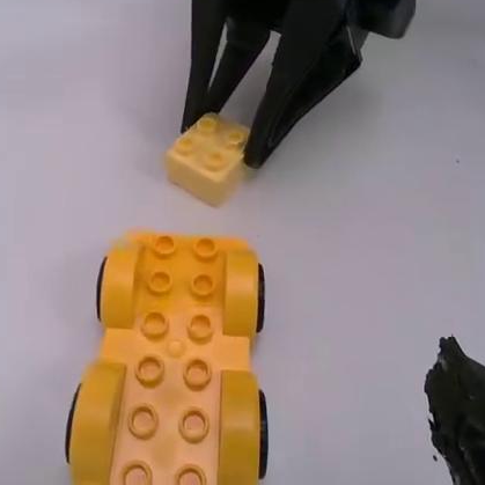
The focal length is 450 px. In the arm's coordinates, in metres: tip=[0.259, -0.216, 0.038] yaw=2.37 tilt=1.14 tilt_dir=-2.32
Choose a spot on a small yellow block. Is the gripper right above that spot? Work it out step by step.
Small yellow block: at (204, 161)
Going straight down, the gripper lands at: (212, 434)
Offset right in the image ≈ -0.003 m
Offset up in the image ≈ 0.115 m
Image right, in the arm's axes = (cos(yaw), sin(yaw)) = (cos(2.37), sin(2.37)) = (-0.717, 0.697)
Image up, in the arm's axes = (-sin(yaw), cos(yaw)) = (-0.697, -0.717)
Move = offset right · image right + offset up · image up = -0.003 · (-0.717, 0.697) + 0.115 · (-0.697, -0.717) = (-0.078, -0.085) m
New position = tip + move = (0.259, -0.216) + (-0.078, -0.085) = (0.181, -0.301) m
Length of the move = √((-0.078)² + (-0.085)²) = 0.115 m
Lined up (within 0.02 m)? 0.115 ≥ 0.02, so no
